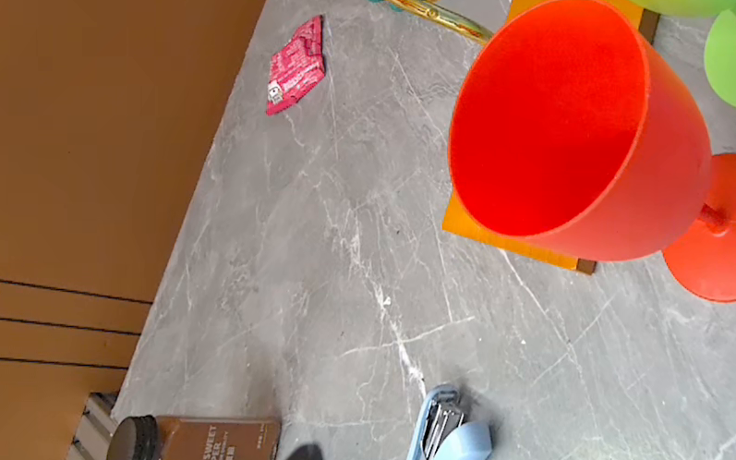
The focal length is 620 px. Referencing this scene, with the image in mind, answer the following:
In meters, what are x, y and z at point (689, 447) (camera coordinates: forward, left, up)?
(0.293, -0.156, -0.101)

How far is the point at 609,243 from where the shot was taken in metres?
0.196

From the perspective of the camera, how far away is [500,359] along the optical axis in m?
0.401

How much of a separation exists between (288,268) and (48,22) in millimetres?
395

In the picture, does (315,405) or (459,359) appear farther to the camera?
(315,405)

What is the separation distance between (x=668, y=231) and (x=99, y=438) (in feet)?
2.472

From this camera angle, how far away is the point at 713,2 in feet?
0.724

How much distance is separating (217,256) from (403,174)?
0.920ft

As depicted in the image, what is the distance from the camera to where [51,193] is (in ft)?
2.659

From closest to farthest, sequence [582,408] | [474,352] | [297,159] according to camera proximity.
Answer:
[582,408]
[474,352]
[297,159]

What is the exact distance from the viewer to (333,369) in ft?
1.743

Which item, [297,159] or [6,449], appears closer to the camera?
[297,159]

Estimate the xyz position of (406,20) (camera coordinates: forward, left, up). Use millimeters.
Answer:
(575, -35, 182)

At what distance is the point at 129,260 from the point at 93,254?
0.124ft

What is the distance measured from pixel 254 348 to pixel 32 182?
339 mm

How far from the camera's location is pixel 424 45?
1.789ft

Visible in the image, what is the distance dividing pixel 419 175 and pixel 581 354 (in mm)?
203

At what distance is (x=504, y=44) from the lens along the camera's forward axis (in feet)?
0.742

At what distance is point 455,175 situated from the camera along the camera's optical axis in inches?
8.90

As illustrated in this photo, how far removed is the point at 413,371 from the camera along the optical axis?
46.0 centimetres

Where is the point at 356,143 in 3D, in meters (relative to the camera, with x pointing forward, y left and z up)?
(0.586, 0.007, 0.075)

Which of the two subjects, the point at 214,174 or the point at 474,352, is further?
the point at 214,174

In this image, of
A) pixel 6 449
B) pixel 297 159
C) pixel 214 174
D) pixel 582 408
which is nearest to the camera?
pixel 582 408
